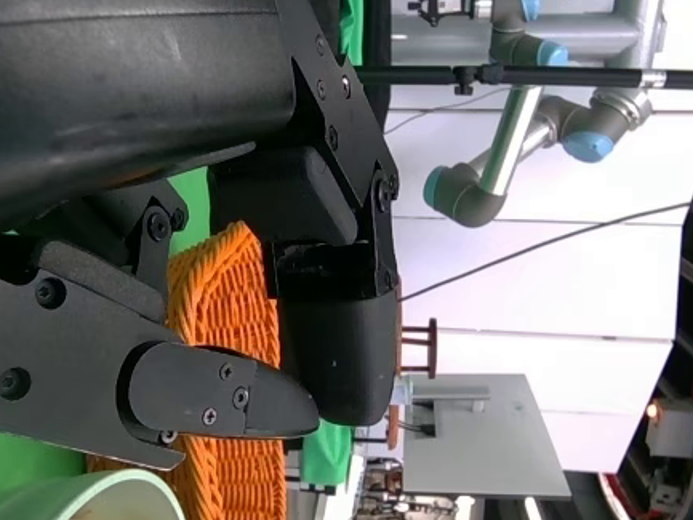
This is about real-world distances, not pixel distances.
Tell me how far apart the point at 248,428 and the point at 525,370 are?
244.9cm

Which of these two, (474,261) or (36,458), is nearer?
(36,458)

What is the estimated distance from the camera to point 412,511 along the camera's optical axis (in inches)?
232.04

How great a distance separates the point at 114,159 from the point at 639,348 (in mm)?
2548

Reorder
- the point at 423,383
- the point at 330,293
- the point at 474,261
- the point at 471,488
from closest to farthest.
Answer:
the point at 330,293 → the point at 471,488 → the point at 423,383 → the point at 474,261

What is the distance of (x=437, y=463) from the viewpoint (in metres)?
1.45

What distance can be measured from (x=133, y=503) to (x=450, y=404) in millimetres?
1476

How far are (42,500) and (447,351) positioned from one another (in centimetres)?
231.7

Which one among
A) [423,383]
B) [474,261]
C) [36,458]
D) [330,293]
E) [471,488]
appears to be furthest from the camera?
[474,261]

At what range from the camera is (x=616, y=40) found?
164.5 cm

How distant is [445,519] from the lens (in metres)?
5.89

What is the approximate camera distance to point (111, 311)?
3.68 inches

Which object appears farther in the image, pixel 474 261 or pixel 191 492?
pixel 474 261

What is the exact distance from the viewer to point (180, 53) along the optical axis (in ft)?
0.25

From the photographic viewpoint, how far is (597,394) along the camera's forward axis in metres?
2.46

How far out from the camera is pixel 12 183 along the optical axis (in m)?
0.06

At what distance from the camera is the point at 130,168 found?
2.88 inches

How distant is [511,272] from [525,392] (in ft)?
2.04

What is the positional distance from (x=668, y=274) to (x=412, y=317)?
0.89m

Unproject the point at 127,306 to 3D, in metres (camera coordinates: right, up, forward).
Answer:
(-0.035, -0.007, 0.098)

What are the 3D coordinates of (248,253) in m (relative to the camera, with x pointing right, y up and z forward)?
(-0.074, 0.005, 0.468)

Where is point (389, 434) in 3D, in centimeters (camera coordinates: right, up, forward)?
(8.1, -33.2, 118.4)
